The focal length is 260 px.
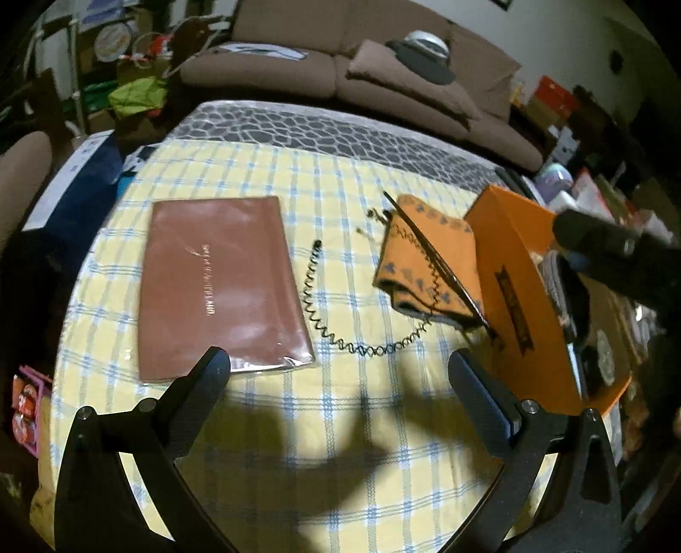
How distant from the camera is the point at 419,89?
30.36 inches

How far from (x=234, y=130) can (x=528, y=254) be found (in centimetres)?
43.4

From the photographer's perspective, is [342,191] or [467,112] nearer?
[342,191]

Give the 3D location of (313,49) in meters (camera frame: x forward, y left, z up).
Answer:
(1.004, 0.131, 1.190)

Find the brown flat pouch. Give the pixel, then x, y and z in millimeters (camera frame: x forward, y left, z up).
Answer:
(221,285), at (199, 95, -9)

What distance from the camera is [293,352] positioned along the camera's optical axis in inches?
7.47

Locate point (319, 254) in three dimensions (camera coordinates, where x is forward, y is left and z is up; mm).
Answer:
(253, 19, 20)

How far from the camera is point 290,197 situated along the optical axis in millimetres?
289

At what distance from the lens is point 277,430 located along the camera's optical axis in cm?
15.8

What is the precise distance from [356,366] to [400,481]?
0.343ft

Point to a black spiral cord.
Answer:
(341,345)

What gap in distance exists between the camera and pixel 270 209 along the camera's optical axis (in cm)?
25.4

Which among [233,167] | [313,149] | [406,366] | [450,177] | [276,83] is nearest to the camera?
[406,366]

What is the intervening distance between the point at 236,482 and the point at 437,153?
0.616m

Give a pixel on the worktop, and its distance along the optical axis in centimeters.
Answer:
(341, 425), 17.1 centimeters

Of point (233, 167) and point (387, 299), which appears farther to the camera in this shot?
point (233, 167)

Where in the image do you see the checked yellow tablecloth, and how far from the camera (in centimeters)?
(264,178), 29.8 centimeters

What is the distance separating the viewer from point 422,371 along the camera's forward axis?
21.0 centimetres

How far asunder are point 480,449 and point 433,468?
55 millimetres

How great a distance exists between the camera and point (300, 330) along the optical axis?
0.657ft

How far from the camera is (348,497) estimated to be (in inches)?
5.48

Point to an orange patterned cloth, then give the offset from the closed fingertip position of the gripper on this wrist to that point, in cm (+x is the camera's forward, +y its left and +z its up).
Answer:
[426,260], offset (12.4, -8.9, 4.9)
